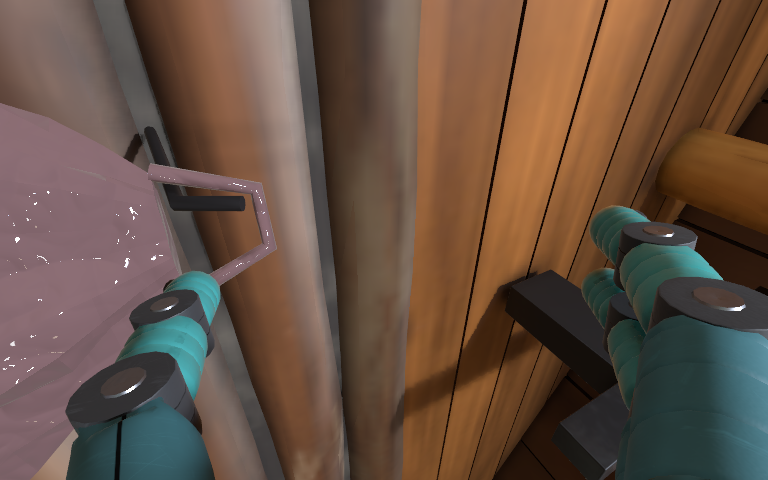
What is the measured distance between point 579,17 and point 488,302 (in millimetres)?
437

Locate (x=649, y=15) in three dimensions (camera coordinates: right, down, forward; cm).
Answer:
(35.4, -30.0, 47.7)

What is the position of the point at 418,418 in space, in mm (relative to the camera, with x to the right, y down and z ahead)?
(71, 367, 736)

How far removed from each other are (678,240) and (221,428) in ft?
1.707

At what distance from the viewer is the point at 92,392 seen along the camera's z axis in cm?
7.4

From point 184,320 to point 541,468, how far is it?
4.371 ft

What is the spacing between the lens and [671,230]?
0.305 feet

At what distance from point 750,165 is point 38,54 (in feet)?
2.980

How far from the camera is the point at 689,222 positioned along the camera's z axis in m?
0.869

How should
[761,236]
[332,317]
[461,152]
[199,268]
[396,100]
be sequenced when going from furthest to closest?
[761,236] > [332,317] > [461,152] > [199,268] > [396,100]

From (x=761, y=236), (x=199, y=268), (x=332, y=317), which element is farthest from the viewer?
(x=761, y=236)

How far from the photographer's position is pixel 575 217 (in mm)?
643

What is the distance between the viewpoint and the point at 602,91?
50.8 centimetres

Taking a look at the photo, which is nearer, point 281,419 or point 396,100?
point 396,100

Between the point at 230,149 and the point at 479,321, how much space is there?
526 millimetres

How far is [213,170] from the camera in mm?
302

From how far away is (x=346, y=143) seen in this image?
0.354 metres

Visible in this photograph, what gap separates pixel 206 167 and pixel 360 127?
0.465ft

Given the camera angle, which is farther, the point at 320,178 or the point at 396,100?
the point at 320,178

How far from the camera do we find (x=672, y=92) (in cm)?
59.6

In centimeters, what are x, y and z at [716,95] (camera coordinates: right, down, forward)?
(62.6, -27.2, 67.3)

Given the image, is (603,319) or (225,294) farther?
(225,294)

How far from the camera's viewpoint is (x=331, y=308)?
0.488 m
